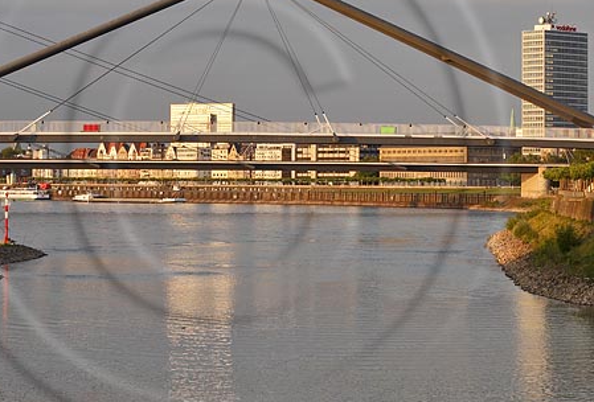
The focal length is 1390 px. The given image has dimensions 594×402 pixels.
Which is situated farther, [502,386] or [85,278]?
[85,278]

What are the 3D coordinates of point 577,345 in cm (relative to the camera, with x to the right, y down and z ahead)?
(816, 421, 4118)

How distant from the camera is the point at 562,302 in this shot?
2167 inches

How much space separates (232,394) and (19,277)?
33.4 metres

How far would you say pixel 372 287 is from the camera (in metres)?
57.8

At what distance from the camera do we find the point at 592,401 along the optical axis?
31552mm

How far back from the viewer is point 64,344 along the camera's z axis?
128ft

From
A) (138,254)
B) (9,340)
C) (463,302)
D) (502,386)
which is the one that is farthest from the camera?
(138,254)

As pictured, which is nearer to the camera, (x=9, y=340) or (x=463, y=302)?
(x=9, y=340)

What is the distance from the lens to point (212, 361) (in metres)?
36.3

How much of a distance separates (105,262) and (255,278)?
1131 centimetres

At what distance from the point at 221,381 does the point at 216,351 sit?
497cm

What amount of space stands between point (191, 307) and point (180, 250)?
100 feet

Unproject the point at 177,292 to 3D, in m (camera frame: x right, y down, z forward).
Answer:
(-4.60, 3.54, 53.42)

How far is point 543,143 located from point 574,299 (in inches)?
571

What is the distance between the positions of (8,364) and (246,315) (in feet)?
39.7

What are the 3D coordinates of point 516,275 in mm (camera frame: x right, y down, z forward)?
(10197, 3465, 65457)

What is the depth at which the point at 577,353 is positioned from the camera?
3940 cm

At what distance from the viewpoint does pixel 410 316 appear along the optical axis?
154 feet

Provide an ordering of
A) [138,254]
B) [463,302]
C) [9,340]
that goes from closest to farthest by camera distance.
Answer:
[9,340]
[463,302]
[138,254]

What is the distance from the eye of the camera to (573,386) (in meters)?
33.5

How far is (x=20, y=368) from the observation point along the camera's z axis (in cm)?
3495

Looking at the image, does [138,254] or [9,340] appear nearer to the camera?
[9,340]
